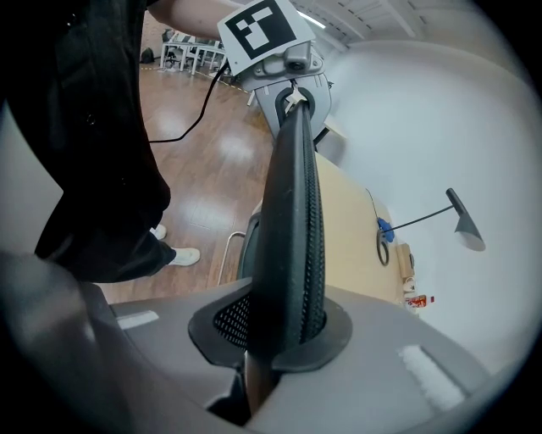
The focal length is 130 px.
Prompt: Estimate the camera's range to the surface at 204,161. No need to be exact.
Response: Depth: 45 in.

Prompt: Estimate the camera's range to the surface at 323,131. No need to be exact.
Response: Depth: 58 in.

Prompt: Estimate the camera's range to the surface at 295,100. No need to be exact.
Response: Depth: 41 in.

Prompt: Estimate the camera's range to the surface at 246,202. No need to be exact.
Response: Depth: 47 in.

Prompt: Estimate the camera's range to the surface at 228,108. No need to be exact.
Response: Depth: 68 in.

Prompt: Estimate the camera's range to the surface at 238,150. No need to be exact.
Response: Depth: 56 in.

